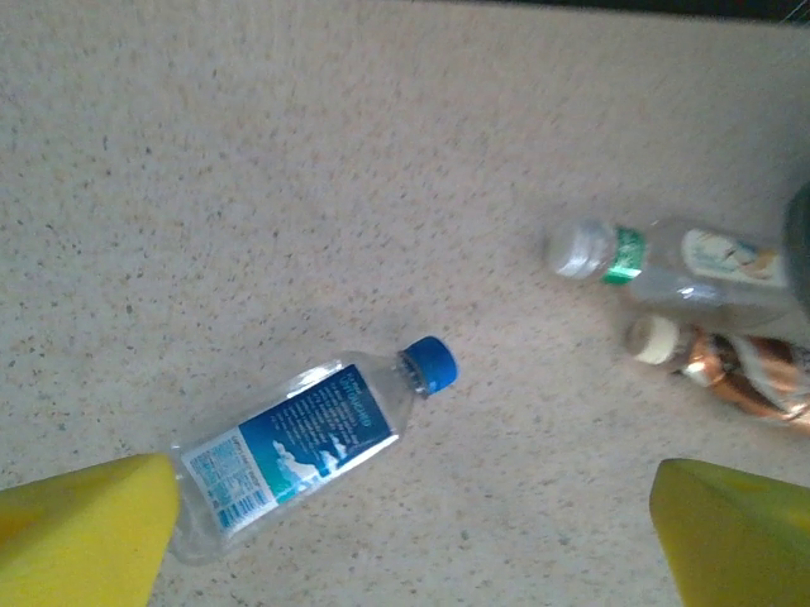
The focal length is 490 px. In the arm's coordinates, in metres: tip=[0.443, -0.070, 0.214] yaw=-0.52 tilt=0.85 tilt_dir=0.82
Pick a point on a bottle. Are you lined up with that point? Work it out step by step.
Bottle: pixel (330, 417)
Where the gripper would land if lowered vertically: (330, 481)
Error right in the picture ≈ -0.002 m
Error up in the picture ≈ 0.028 m
Picture right, in the arm's axes = (cos(yaw), sin(yaw)) = (cos(-0.52), sin(-0.52)) = (0.868, -0.497)
Picture up, in the arm's axes = (-sin(yaw), cos(yaw)) = (0.497, 0.868)
Move = error right * picture right + error up * picture up = -0.002 * (0.868, -0.497) + 0.028 * (0.497, 0.868) = (0.012, 0.025) m
New position = tip + move = (0.443, -0.070) + (0.012, 0.025) = (0.455, -0.045) m
Distance to move = sqrt(0.012^2 + 0.025^2) = 0.028 m
Lined up (within 0.02 m)? 0.028 >= 0.02, so no
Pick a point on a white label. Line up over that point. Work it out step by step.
White label: pixel (713, 256)
Where the gripper would land if lowered vertically: (330, 481)
Error right in the picture ≈ 0.236 m
Error up in the picture ≈ 0.139 m
Picture right, in the arm's axes = (cos(yaw), sin(yaw)) = (cos(-0.52), sin(-0.52)) = (0.868, -0.497)
Picture up, in the arm's axes = (-sin(yaw), cos(yaw)) = (0.497, 0.868)
Move = error right * picture right + error up * picture up = 0.236 * (0.868, -0.497) + 0.139 * (0.497, 0.868) = (0.274, 0.003) m
New position = tip + move = (0.443, -0.070) + (0.274, 0.003) = (0.717, -0.067) m
Distance to move = sqrt(0.274^2 + 0.003^2) = 0.274 m
Lined up before moving (within 0.02 m)? 0.274 >= 0.02, so no
